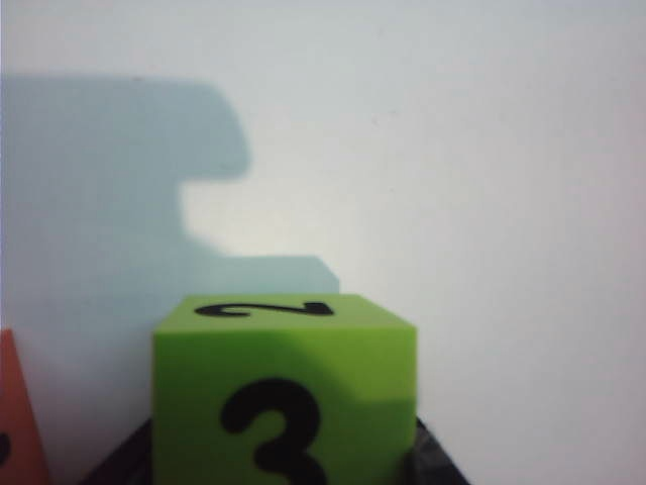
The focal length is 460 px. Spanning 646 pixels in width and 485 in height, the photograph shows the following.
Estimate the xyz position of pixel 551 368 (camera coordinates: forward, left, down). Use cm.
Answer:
(18.0, -8.6, 4.9)

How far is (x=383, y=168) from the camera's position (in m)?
0.15

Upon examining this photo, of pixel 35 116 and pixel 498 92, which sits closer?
pixel 35 116

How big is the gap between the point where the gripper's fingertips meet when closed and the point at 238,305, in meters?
0.03

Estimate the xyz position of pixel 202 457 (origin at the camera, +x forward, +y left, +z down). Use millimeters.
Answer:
(82, 23, 38)

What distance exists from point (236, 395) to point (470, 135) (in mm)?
124

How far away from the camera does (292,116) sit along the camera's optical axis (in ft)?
0.47

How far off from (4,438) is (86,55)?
0.10 meters

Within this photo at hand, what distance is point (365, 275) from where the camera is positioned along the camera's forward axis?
0.15 metres

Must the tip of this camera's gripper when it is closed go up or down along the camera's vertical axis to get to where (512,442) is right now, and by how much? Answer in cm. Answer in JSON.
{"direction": "down", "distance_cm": 3.8}

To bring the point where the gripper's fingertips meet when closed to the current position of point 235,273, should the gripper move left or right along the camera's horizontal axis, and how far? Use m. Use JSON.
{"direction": "left", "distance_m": 0.021}

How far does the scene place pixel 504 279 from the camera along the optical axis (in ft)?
0.56

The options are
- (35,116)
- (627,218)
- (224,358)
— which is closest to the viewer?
(224,358)

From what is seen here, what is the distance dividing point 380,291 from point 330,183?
0.04 m

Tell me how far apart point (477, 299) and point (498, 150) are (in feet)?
0.18

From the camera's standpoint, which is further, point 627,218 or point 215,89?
point 627,218

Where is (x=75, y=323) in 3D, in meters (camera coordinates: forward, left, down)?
(0.130, 0.072, 0.023)

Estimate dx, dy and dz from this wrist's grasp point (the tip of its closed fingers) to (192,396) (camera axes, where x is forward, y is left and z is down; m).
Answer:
(-0.014, 0.015, -0.011)

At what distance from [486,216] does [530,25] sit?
72 mm

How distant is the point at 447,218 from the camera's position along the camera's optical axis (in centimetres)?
16.3

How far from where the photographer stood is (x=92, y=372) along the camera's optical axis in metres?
0.13

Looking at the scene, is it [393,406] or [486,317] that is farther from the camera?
[486,317]

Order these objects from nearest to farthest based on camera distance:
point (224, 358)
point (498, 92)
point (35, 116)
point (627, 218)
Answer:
1. point (224, 358)
2. point (35, 116)
3. point (498, 92)
4. point (627, 218)

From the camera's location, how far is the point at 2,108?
4.79 inches

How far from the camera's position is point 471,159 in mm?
164

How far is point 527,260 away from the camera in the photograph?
174mm

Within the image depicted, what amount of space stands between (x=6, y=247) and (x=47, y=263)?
0.01 m
